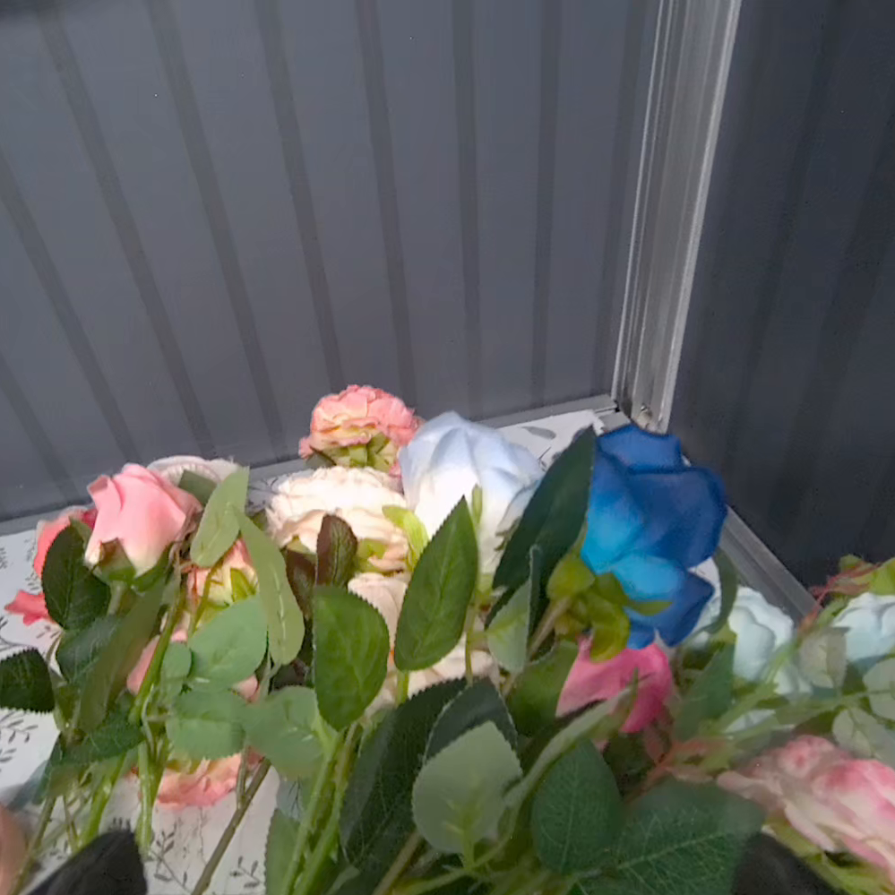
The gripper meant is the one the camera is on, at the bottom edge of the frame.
* **the deep blue rose at [649, 521] left-right relation to gripper:** right
* **the deep blue rose at [649, 521] forward distance from tips along the approach axis (cm):** 10.5
* **the deep blue rose at [649, 521] vertical offset from gripper line, end-effector frame (cm; use signs: + is down):** -0.4
